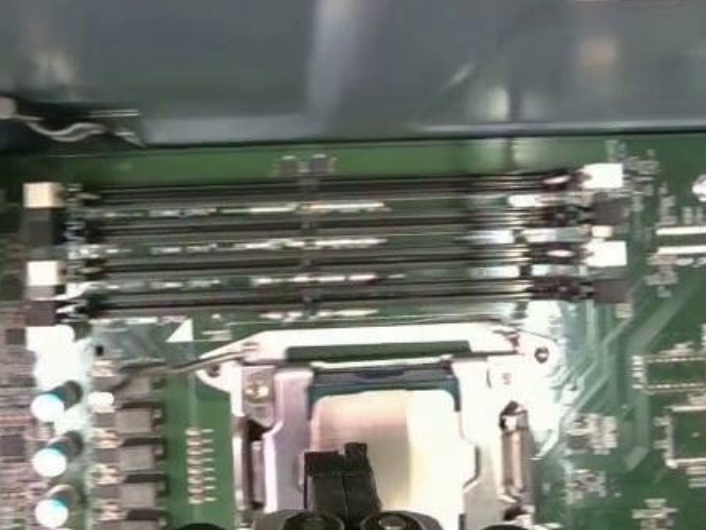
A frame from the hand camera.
**Question:** Which has the larger depth value, the green motherboard at 689,386 or the point at 37,231? Reply in plain English.
**Answer:** Out of the green motherboard at 689,386 and the point at 37,231, the one further from the camera is the green motherboard at 689,386.

**Question:** depth from camera for the silvery cpu cover at 274,401
Reply in plain English.
**Answer:** The silvery cpu cover at 274,401 has a depth from the camera of 178 mm.

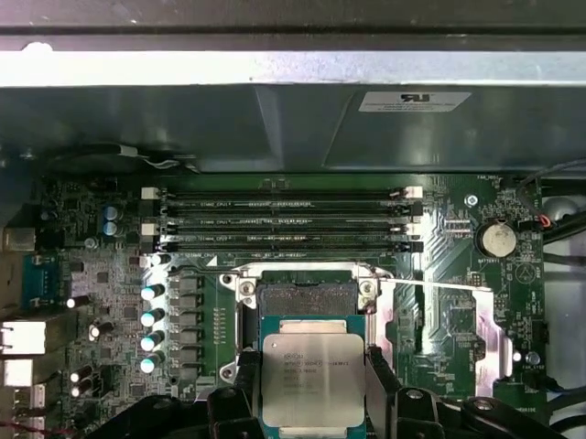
**Question:** depth from camera for the cpu at 312,379
Reply in plain English.
**Answer:** The cpu at 312,379 has a depth from the camera of 149 mm.

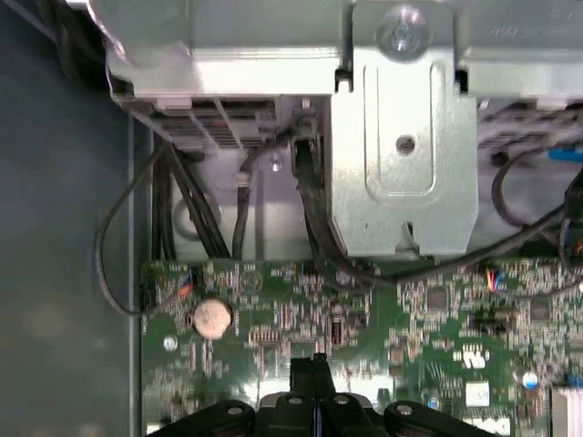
**Question:** depth from camera for the coin battery at 212,318
Reply in plain English.
**Answer:** The coin battery at 212,318 has a depth from the camera of 191 mm.

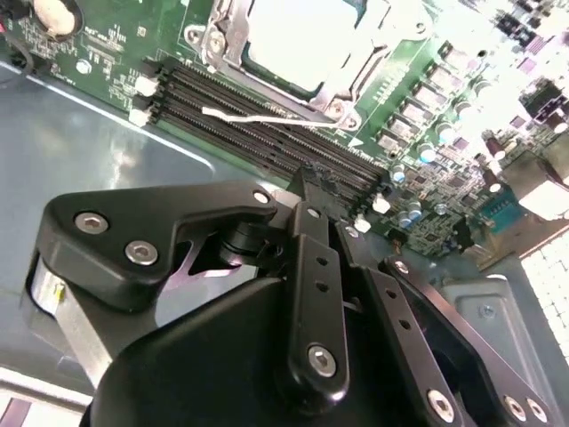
**Question:** depth from camera for the point at 282,26
Reply in plain English.
**Answer:** The point at 282,26 has a depth from the camera of 161 mm.

